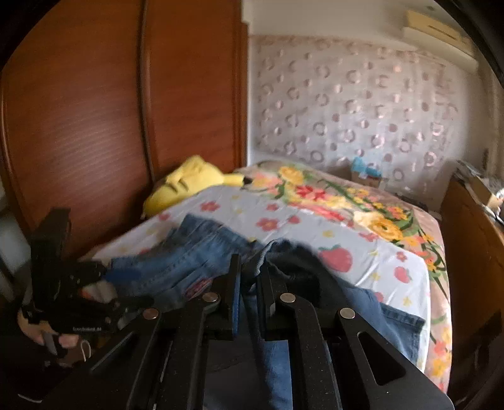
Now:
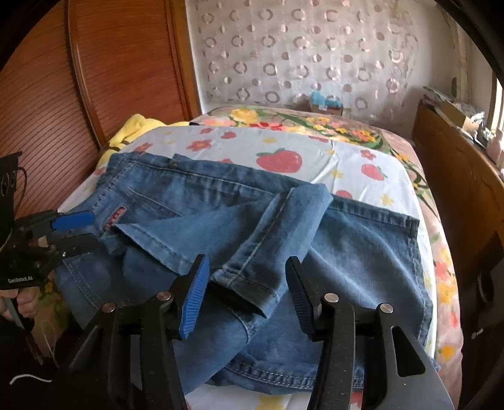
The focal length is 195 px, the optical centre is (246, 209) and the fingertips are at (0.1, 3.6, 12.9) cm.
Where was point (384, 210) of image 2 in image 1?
[403, 313]
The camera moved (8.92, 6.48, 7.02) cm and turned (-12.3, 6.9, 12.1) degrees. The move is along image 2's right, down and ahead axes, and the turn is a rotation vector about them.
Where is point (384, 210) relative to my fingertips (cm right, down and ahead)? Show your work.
In image 1: (403, 313)
Lens distortion: too large to triangulate
Estimated depth: about 19.4 cm
Right of the camera: about 16.8 cm
Down from the camera: about 0.2 cm
From the fingertips = (right, down, depth) - fingertips = (16.8, 0.2, 19.4) - (0.1, 3.6, 12.9) = (16.7, -3.4, 6.5) cm
Between the fingers? no
